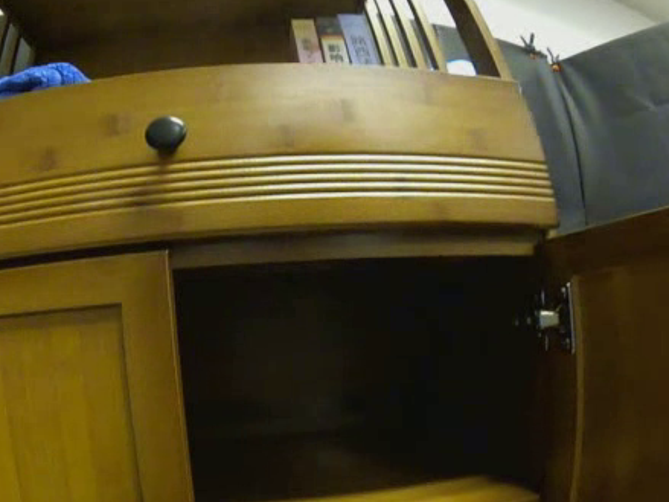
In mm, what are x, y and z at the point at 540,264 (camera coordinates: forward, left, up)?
(342, -153, -5)

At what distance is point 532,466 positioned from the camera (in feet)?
1.07

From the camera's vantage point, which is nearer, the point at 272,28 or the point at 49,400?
the point at 49,400

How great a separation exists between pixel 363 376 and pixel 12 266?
497mm

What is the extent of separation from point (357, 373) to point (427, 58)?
48.8 centimetres

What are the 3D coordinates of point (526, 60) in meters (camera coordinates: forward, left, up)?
(1.242, -0.570, 0.647)

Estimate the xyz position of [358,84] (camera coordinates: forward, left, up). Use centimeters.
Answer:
(34.3, -2.2, 14.0)

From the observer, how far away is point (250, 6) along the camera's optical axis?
0.73 m

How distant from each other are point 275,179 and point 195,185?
0.05m

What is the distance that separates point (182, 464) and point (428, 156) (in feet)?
0.94

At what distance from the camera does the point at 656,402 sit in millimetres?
224

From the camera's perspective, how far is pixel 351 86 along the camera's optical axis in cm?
34.1

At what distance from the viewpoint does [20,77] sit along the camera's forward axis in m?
0.34

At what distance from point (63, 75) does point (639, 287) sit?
1.505 ft

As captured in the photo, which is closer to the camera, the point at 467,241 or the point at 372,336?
the point at 467,241

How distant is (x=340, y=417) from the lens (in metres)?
0.64

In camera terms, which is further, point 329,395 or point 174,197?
point 329,395

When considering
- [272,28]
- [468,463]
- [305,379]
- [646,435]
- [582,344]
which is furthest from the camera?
[272,28]

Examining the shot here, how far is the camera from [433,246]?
33.3 centimetres

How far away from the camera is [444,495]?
0.33 meters

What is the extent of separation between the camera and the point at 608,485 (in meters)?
0.24

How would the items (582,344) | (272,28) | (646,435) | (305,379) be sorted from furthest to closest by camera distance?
(272,28)
(305,379)
(582,344)
(646,435)

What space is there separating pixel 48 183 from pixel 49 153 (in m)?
0.03
